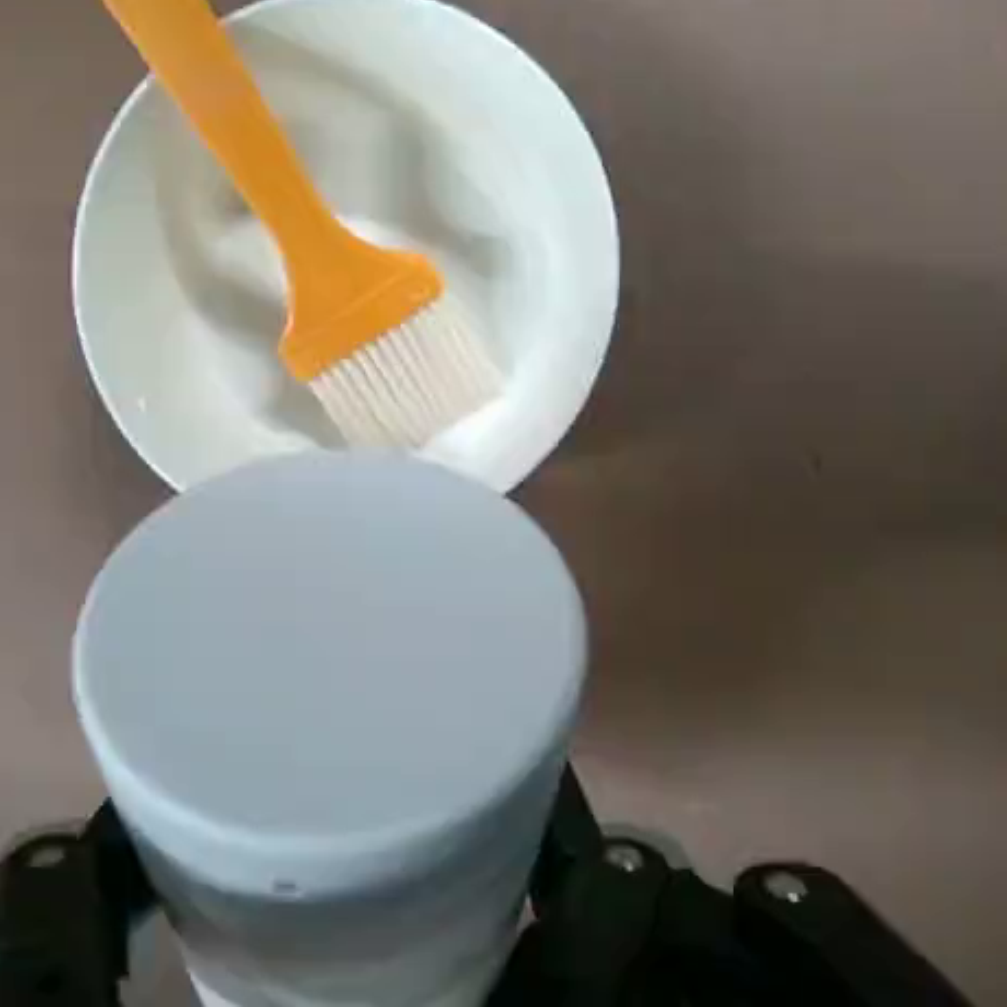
- Within the frame, could more equal-width items be lined up side by side to the left of the round white cap @ (x=329, y=646) than to its right?
- no
- With pixel columns counted from the left edge, is the centre column minus the round white cap @ (x=329, y=646)'s column negative or positive?
- positive
